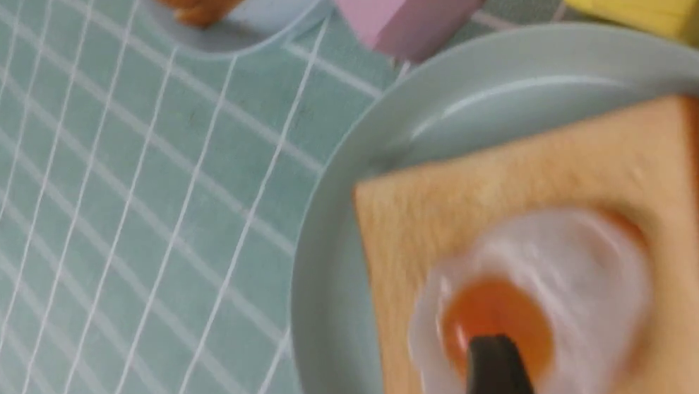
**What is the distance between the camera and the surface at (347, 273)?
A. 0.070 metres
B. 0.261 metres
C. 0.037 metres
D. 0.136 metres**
B. 0.261 metres

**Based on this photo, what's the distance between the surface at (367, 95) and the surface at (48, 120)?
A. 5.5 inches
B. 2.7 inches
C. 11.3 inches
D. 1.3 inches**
C. 11.3 inches

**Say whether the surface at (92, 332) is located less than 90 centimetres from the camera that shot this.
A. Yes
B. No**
A. Yes

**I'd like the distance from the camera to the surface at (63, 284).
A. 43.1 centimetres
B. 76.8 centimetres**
A. 43.1 centimetres

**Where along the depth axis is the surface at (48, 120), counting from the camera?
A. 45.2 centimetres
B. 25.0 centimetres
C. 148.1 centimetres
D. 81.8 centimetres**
A. 45.2 centimetres

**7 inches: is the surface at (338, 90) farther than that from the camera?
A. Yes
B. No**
A. Yes

